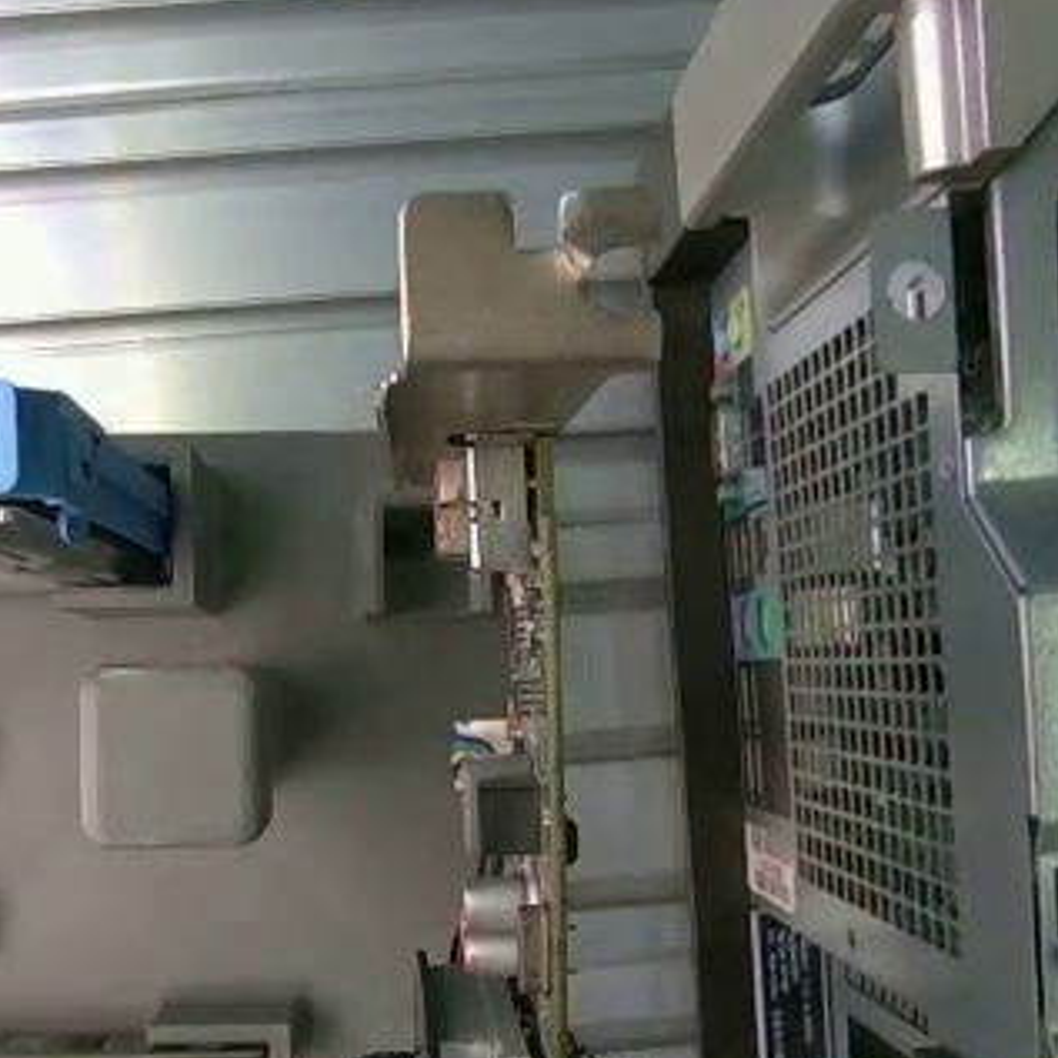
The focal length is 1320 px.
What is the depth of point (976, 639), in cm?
19.7
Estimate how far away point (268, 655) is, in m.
0.345
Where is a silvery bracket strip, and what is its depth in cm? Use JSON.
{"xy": [485, 322], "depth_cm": 12.6}
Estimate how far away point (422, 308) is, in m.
0.126
